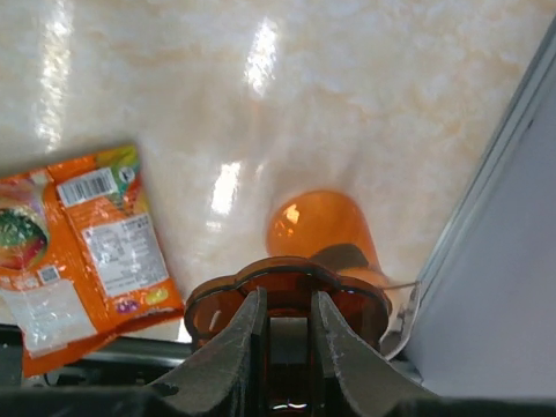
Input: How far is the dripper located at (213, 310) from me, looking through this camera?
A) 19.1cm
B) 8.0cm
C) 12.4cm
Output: A
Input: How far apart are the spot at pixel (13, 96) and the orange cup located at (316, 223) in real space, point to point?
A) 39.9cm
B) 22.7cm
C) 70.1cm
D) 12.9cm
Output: B
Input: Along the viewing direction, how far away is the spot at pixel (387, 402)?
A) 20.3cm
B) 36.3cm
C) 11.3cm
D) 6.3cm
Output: D
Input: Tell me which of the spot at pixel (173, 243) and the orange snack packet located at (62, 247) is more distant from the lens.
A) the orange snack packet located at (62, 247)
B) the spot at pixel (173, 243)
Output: B
